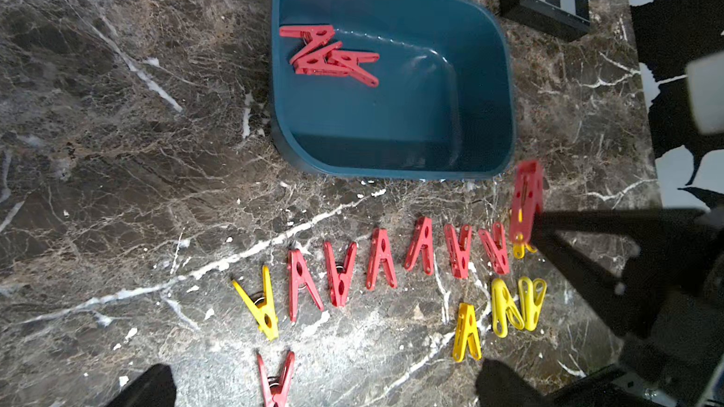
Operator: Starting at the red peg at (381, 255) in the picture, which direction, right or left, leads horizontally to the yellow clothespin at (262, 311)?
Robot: left
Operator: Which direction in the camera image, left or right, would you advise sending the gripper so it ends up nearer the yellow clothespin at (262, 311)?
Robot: left
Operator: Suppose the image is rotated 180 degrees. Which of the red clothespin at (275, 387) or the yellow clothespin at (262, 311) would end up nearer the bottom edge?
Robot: the yellow clothespin
